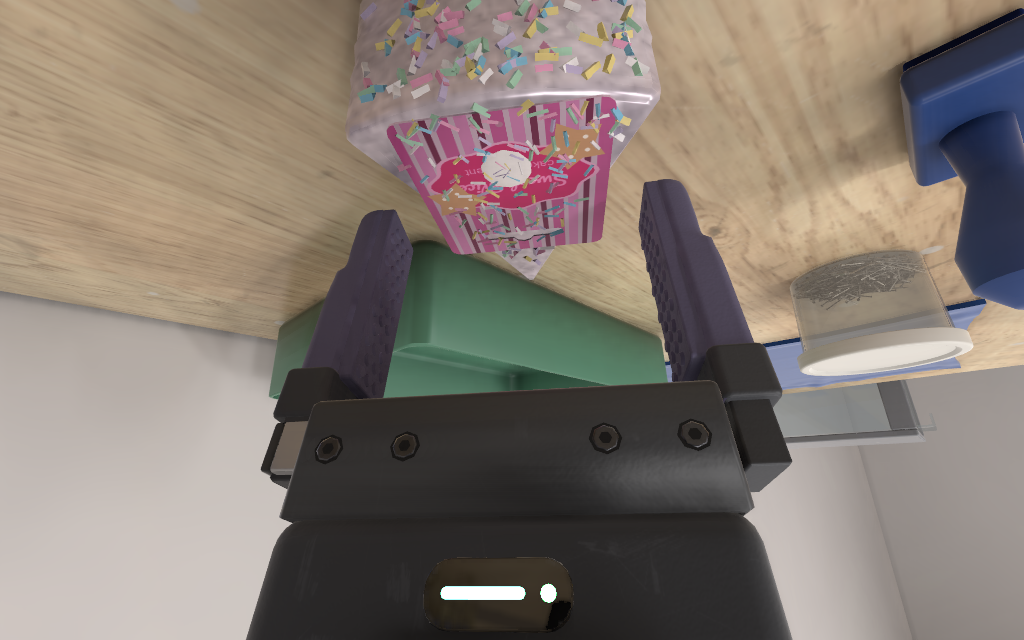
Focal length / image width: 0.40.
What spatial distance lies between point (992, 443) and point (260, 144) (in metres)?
3.90

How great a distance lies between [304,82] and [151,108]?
0.06 metres

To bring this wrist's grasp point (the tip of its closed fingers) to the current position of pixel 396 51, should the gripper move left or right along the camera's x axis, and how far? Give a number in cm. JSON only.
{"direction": "left", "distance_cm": 2.8}

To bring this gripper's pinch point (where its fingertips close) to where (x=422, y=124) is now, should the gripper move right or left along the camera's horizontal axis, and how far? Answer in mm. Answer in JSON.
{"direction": "left", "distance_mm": 21}

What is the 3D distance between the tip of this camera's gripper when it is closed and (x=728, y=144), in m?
0.10

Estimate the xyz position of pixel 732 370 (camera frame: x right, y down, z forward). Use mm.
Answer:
(40, 9, 79)

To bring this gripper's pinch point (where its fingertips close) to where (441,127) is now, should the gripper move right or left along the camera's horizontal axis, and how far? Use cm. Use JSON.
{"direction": "left", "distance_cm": 1.7}

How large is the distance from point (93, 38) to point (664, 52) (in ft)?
0.54

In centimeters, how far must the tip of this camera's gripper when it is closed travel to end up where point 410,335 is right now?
10.4

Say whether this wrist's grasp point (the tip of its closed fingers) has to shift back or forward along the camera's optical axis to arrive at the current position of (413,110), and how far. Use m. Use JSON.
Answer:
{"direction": "back", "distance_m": 0.035}

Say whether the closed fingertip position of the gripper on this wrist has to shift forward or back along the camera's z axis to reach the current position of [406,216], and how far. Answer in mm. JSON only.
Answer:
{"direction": "forward", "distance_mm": 84}

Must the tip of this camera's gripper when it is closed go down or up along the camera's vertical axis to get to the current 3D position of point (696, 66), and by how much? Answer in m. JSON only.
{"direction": "up", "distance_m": 0.050}

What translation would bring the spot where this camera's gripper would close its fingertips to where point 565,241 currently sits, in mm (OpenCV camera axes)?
(16, 4, 16)

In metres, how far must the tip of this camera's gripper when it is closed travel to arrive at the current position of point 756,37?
0.09

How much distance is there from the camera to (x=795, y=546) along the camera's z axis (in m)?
1.38

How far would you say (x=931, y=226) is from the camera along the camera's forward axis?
0.772ft

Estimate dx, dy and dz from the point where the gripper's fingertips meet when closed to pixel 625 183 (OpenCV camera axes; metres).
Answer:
(0.048, -0.030, 0.065)

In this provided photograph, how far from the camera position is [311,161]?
17.3 cm

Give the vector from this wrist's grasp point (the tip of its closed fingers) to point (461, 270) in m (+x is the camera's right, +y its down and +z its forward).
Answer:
(-0.029, 0.003, 0.109)

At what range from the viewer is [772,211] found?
217 mm
